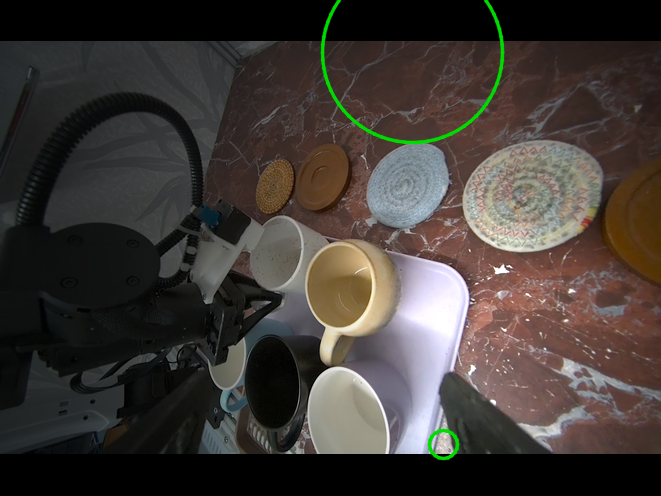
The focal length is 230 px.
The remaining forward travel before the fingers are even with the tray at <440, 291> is 151mm.
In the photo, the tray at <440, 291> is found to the right of the gripper.
